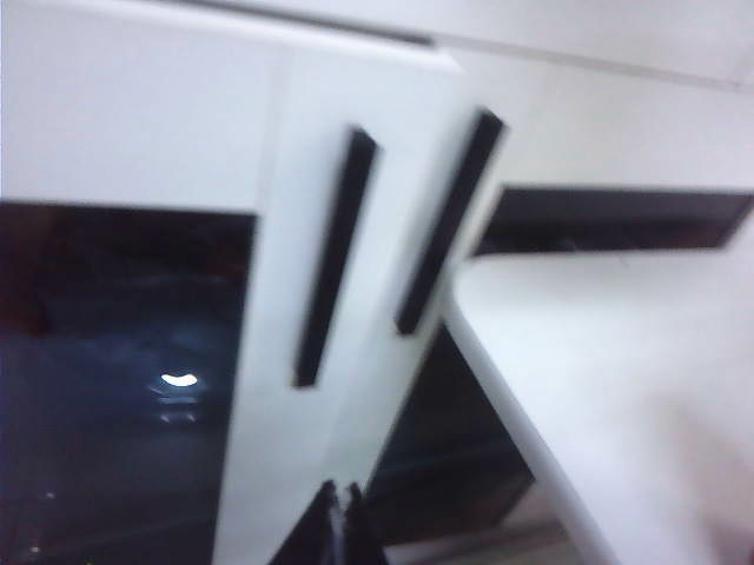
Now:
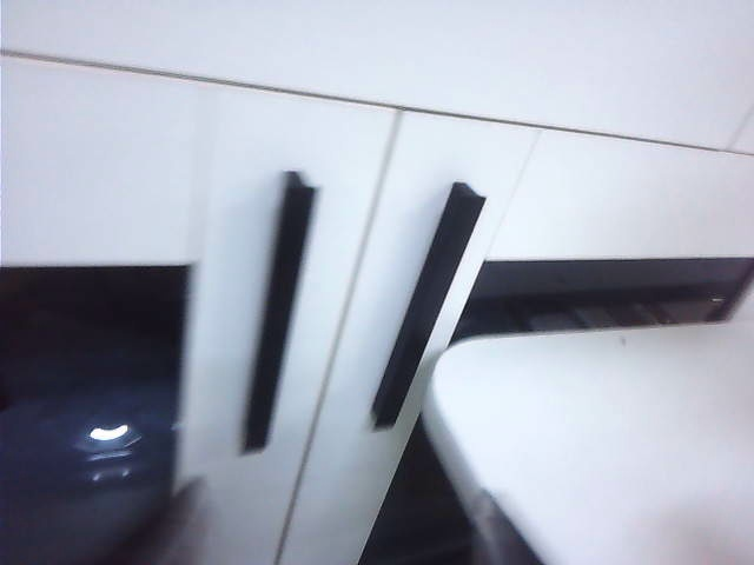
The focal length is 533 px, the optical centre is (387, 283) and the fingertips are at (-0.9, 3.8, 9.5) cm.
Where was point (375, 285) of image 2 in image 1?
[405, 207]
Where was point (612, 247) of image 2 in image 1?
[616, 175]
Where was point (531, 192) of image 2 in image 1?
[548, 121]
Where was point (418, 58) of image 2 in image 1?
out of view
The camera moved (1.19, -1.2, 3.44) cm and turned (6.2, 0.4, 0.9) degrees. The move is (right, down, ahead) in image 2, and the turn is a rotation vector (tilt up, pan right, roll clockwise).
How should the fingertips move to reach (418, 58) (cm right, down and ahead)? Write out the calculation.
In image 1: out of view, so can't triangulate
Estimated depth ≈ 19.3 cm
Right of the camera = (x - centre x) · depth / focal length = (418 - 387) · 19.3 / 533 = 1.1 cm
Down from the camera = (y - centre y) · depth / focal length = (58 - 283) · 19.3 / 533 = -8.1 cm
Offset = (right, down, depth) - fingertips = (1.1, -8.1, 19.3) - (-0.9, 3.8, 9.5) = (2.0, -11.9, 9.8) cm
Between the fingers? no
